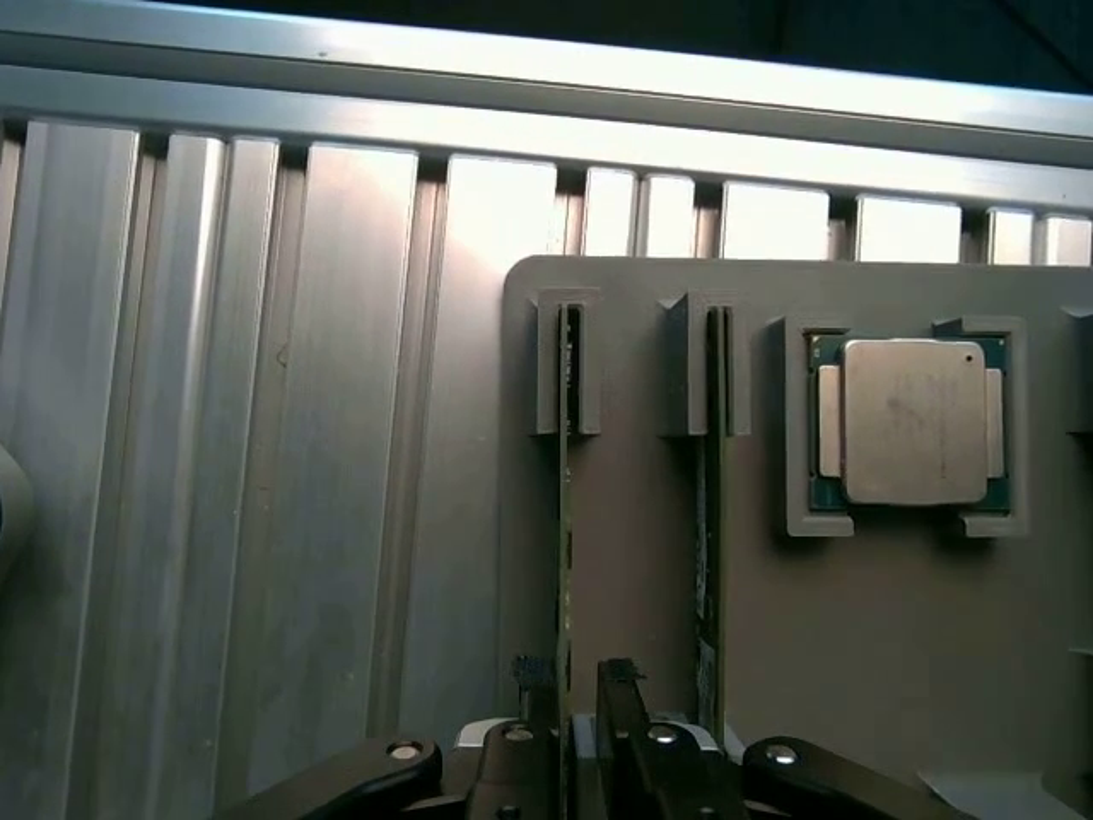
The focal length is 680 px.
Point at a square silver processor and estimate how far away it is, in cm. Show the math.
Location: (912, 392)
Endpoints: (914, 340), (914, 504)
Apparent span = 504 - 340 = 164 px
Physical span: about 4.2 cm
Distance from the camera = focal length * physical span / apparent span = 680 * 4.2 / 164 = 17.4 cm
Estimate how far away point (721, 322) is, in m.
0.160
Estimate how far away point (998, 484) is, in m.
0.175
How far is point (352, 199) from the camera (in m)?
0.192
